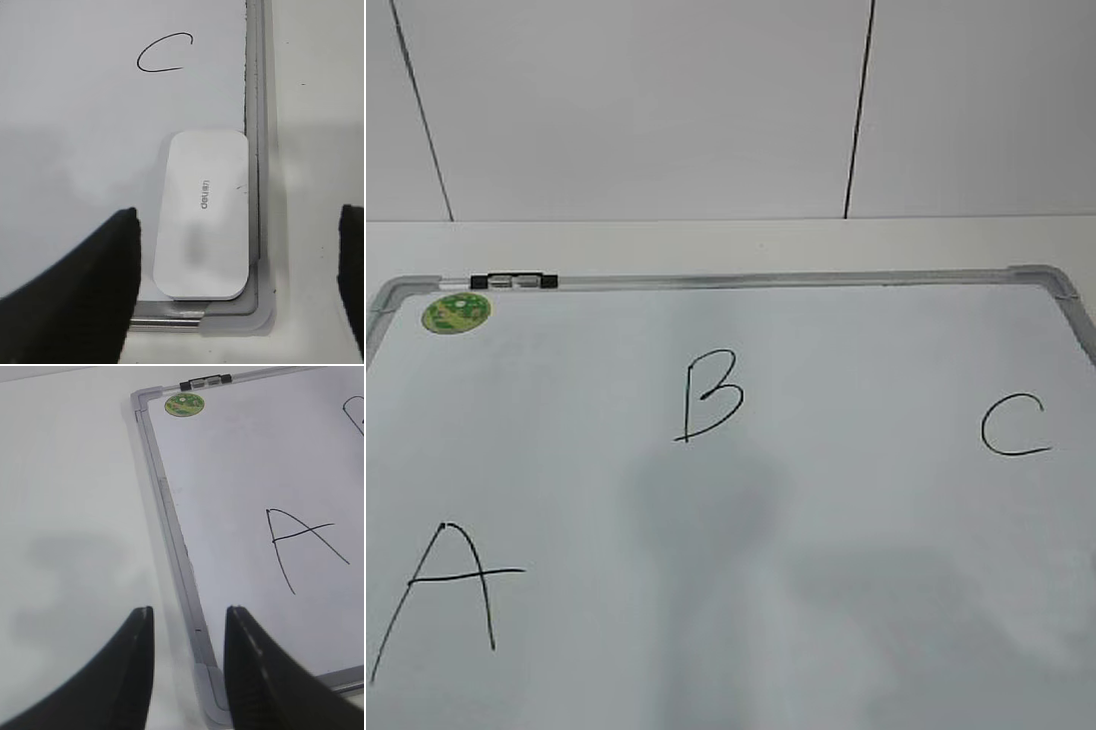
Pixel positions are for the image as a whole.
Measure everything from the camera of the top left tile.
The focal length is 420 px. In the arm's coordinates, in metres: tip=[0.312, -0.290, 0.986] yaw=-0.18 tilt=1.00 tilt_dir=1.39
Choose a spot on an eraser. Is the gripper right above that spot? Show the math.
Eraser: at (203, 212)
Spot straight below the gripper: (231, 342)
Error right in the picture ≈ -0.019 m
Error up in the picture ≈ 0.076 m
Picture right, in the arm's axes = (cos(yaw), sin(yaw)) = (cos(-0.18), sin(-0.18)) = (0.984, -0.179)
Picture up, in the arm's axes = (-sin(yaw), cos(yaw)) = (0.179, 0.984)
Move = error right * picture right + error up * picture up = -0.019 * (0.984, -0.179) + 0.076 * (0.179, 0.984) = (-0.005, 0.078) m
Target = tip + move = (0.312, -0.290) + (-0.005, 0.078) = (0.307, -0.212) m
Distance to move = sqrt((-0.005)^2 + 0.078^2) = 0.078 m
Lined up (within 0.02 m)? 0.078 >= 0.02, so no
